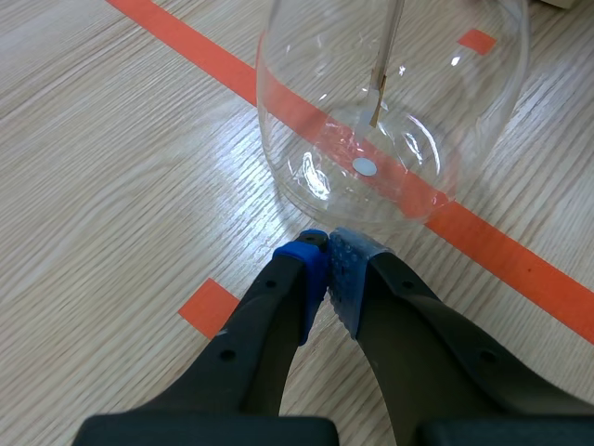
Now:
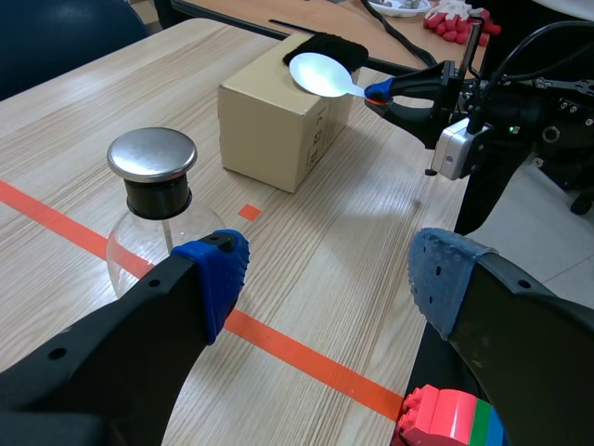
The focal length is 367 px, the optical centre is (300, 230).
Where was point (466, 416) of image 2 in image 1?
out of view
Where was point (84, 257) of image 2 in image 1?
[209, 87]
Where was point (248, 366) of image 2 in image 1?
[490, 318]
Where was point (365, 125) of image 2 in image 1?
out of view
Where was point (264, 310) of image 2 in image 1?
[519, 218]
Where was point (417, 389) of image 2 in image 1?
out of view
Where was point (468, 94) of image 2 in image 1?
out of view
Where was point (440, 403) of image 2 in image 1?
out of view
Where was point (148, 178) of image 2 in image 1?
out of view
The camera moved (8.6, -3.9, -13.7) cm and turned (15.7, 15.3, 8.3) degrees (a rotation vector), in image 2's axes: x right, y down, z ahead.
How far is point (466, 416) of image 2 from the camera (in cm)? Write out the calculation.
In image 1: out of view, so can't triangulate
Depth by eye ≈ 23.2 cm
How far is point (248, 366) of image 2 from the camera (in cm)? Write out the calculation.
In image 1: (490, 318)
Lens distortion: small
Without the rotation = (490, 318) rotated by (-15.7, -15.3, -8.3) degrees = (407, 397)
Shift in x = 407 − 248 = 159 px
Pixels from centre = 407 − 300 = 107 px
Depth = (focal length × move right − pixels from centre × move ahead) ÷ shift = (367 × 8.6 − 107 × (-13.7)) ÷ 159 = (3156.2 − (-1465.9)) ÷ 159 = 4622.1 ÷ 159 = 29.1 cm
